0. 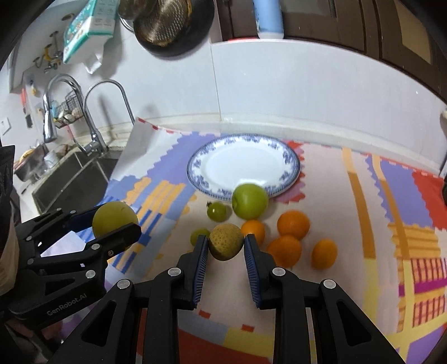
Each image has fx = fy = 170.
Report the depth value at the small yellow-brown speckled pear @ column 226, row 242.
about 114 mm

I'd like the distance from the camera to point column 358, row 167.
about 297 mm

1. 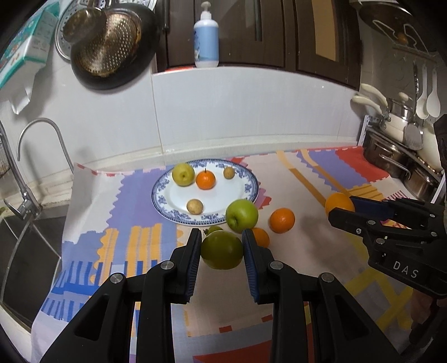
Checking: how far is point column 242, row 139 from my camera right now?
about 449 mm

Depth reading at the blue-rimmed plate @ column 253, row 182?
about 355 mm

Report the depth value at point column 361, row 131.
about 471 mm

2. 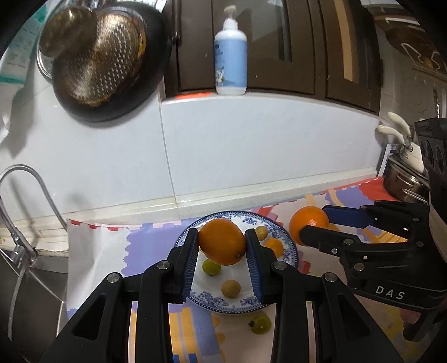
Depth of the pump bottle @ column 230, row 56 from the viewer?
about 230 mm

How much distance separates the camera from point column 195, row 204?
about 354 mm

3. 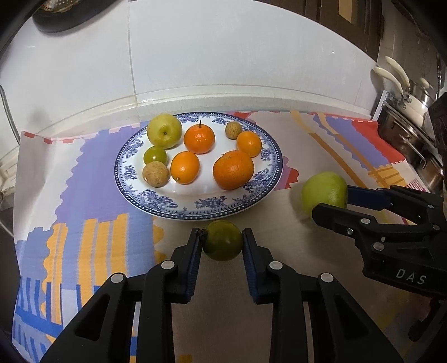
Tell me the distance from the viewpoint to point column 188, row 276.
about 72 mm

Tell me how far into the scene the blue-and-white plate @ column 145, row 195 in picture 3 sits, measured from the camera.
about 162 mm

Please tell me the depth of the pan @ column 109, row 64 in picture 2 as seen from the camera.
about 154 mm

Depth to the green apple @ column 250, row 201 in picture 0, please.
about 207 mm

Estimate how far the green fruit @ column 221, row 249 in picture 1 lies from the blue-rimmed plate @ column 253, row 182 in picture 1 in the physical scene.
about 267 mm

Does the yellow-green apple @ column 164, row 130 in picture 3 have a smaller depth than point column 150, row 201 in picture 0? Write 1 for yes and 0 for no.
1

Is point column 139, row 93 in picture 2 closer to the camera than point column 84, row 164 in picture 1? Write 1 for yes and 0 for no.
1

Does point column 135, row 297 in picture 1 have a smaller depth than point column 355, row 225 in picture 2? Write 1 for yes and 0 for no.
1

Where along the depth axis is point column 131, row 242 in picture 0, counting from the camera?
about 126 mm

